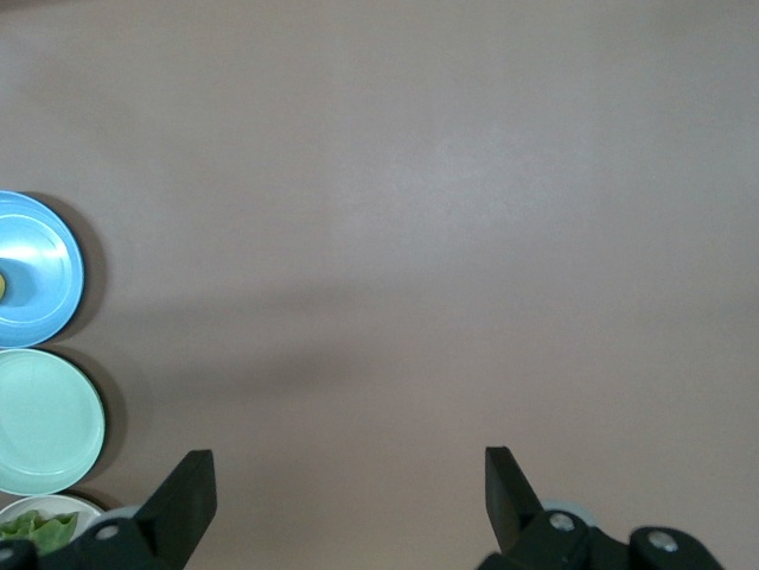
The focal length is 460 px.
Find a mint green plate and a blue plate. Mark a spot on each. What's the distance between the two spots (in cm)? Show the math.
Mint green plate: pixel (51, 409), depth ≈ 60.0 cm
Blue plate: pixel (40, 258), depth ≈ 57.5 cm
Offset across the image ≈ 19.8 cm
Depth offset = 60.0 - 57.5 = 2.5 cm
Straight-line distance = √(offset across the image² + depth offset²) = √(19.8² + 2.5²) = 20.0 cm
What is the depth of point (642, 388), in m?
0.600
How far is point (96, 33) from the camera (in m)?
0.555
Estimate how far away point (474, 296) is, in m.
0.588
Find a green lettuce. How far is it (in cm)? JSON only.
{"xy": [51, 534], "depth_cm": 59.1}
